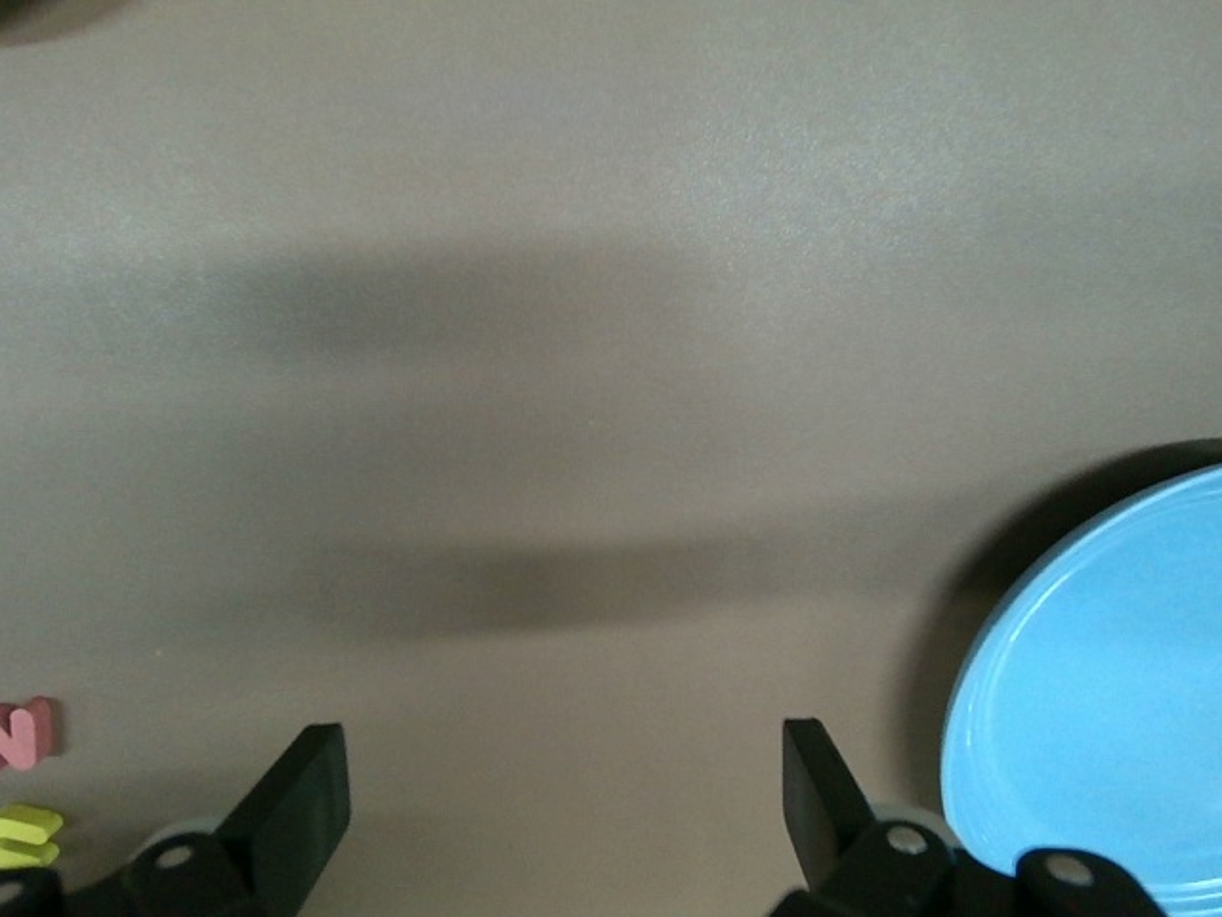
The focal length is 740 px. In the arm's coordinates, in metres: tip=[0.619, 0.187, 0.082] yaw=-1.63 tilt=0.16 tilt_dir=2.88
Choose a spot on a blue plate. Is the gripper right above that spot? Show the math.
Blue plate: pixel (1083, 725)
Spot straight below the gripper: (588, 571)
Offset right in the picture: about 0.174 m
Offset up in the picture: about -0.058 m
Picture right, in the arm's axes = (cos(yaw), sin(yaw)) = (cos(-1.63), sin(-1.63)) = (-0.059, -0.998)
Picture up, in the arm's axes = (-sin(yaw), cos(yaw)) = (0.998, -0.059)
Move = offset right * picture right + offset up * picture up = 0.174 * (-0.059, -0.998) + (-0.058) * (0.998, -0.059) = (-0.068, -0.170) m
Target = tip + move = (0.619, 0.187) + (-0.068, -0.170) = (0.551, 0.017) m
Length of the move = sqrt((-0.068)^2 + (-0.170)^2) = 0.183 m
Lined up (within 0.02 m)? 0.183 >= 0.02, so no
